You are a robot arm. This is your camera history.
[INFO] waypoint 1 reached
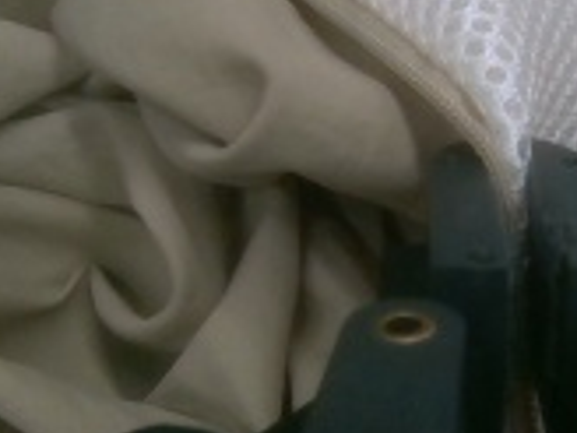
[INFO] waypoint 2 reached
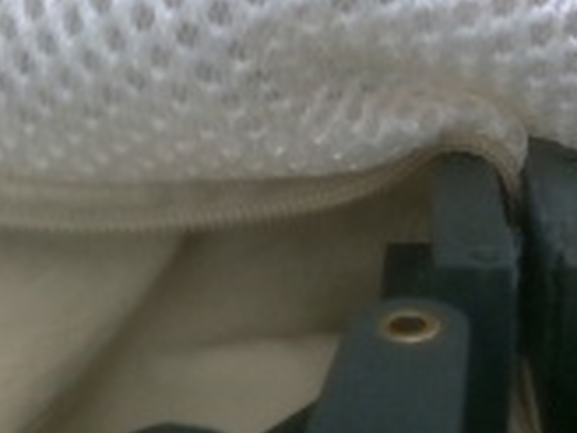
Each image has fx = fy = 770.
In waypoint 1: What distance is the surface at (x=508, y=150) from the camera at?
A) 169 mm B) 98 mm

B)

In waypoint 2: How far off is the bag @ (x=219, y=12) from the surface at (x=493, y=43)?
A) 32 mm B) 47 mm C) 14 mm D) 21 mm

A)

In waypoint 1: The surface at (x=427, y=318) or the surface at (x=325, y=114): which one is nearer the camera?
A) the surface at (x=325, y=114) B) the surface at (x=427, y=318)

B)

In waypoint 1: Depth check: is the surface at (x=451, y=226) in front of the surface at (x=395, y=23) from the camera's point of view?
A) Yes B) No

A)

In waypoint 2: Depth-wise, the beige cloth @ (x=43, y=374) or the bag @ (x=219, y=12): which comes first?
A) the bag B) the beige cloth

A)

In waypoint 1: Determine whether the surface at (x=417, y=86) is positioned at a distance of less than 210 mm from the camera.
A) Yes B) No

A)

